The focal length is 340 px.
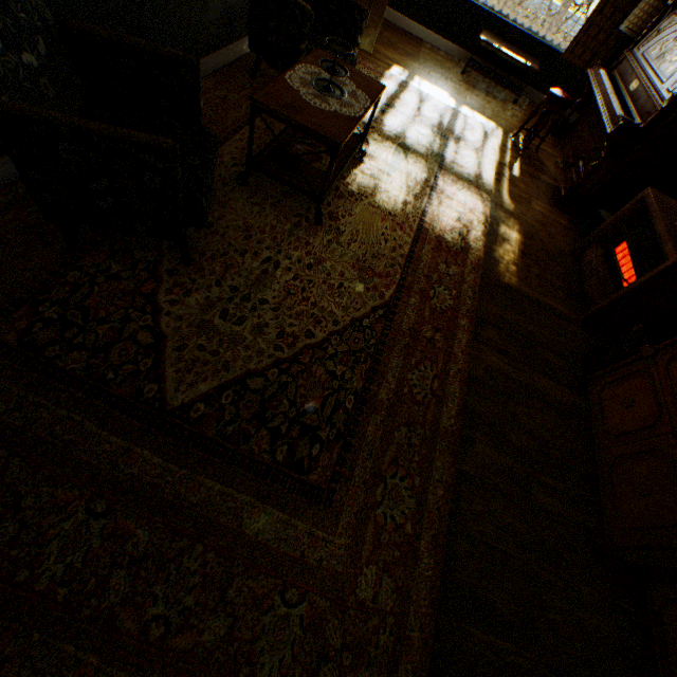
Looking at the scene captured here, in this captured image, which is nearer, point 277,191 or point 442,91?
point 277,191

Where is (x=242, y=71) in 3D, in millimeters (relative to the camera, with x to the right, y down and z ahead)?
(-1087, -3031, 3842)

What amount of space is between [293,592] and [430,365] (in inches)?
64.0

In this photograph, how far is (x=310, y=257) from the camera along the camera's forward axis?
8.85ft

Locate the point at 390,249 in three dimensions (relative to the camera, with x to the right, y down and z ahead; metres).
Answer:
(0.47, -0.81, 3.05)

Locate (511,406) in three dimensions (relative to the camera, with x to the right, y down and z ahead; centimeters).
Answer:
(133, 52, 260)

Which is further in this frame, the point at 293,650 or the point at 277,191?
the point at 277,191

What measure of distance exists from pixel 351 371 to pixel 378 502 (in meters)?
0.81

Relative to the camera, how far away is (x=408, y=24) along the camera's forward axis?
6.43 meters

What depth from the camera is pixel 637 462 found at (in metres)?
2.23

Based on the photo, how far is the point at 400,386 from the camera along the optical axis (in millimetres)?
2342

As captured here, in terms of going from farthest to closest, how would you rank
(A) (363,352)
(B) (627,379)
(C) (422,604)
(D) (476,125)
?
1. (D) (476,125)
2. (B) (627,379)
3. (A) (363,352)
4. (C) (422,604)

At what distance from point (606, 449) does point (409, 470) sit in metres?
1.57

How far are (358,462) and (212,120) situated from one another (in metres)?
3.32

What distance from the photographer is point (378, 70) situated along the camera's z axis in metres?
5.07

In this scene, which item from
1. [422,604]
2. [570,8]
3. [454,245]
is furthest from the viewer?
[570,8]

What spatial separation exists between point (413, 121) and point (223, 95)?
8.06 ft

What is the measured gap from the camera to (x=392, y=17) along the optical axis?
642 centimetres

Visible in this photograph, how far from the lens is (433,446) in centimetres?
219

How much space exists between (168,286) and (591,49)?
805cm

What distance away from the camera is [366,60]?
5.11m

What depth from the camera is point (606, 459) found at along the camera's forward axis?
2.43 metres
